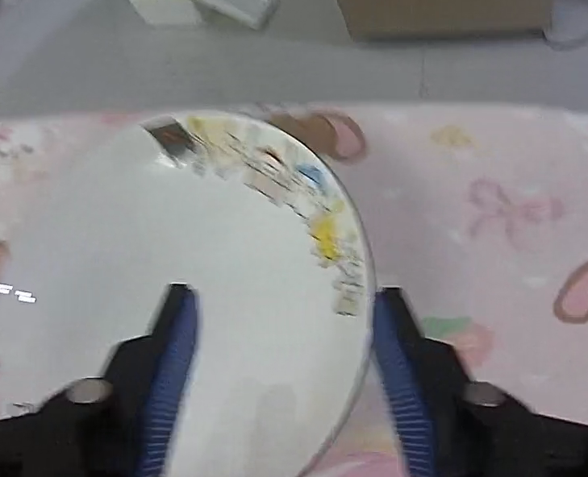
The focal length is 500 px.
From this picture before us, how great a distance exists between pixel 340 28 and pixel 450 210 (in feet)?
3.96

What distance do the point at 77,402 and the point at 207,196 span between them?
189mm

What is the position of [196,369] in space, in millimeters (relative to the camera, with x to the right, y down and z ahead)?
(-44, 62, 222)

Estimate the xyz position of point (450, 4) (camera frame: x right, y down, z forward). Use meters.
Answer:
(0.372, -0.534, 1.021)

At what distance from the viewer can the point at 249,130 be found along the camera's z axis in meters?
0.23

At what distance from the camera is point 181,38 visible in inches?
58.29

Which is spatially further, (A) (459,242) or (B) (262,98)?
(B) (262,98)

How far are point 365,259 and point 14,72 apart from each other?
210.1cm

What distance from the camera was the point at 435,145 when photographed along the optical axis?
0.23 metres

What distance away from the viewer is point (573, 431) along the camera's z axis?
7.4cm

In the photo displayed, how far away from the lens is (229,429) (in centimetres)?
20.5

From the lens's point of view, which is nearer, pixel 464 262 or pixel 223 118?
pixel 464 262

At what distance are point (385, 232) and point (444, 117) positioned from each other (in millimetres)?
67

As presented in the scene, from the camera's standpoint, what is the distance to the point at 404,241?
0.708 ft

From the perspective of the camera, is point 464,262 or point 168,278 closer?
point 464,262

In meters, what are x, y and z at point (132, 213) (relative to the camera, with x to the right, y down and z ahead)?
(-0.091, -0.013, 0.271)

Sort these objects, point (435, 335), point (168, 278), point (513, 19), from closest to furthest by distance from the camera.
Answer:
point (435, 335)
point (168, 278)
point (513, 19)

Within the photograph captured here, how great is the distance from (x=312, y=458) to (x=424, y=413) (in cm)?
9.9

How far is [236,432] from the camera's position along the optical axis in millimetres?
204

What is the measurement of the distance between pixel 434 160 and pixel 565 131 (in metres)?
0.07

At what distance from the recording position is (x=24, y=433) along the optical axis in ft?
0.24

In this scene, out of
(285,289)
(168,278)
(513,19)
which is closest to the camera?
(285,289)

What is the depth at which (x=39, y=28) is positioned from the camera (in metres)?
1.86
